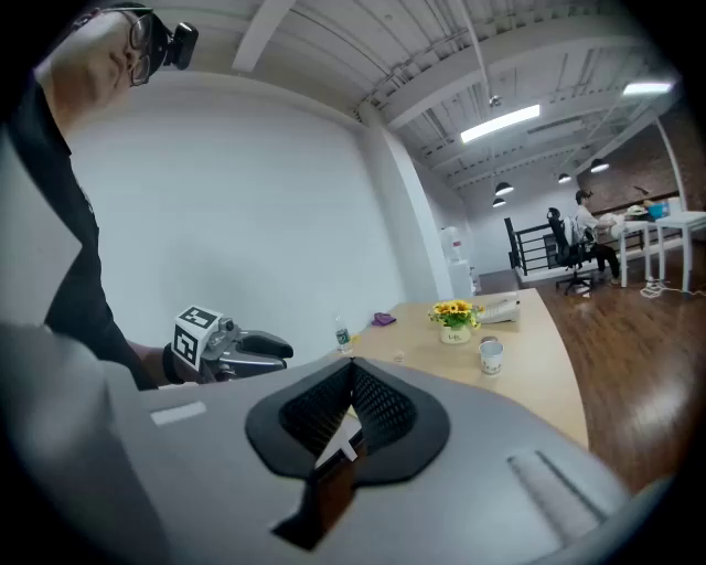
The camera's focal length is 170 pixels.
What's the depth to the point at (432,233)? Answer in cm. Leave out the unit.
164.6
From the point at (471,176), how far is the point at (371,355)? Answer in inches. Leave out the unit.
213.4
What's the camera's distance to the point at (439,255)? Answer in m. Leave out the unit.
1.681
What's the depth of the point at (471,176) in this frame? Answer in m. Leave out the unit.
3.648
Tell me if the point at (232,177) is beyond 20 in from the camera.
Yes.
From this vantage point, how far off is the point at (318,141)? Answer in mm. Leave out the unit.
1094
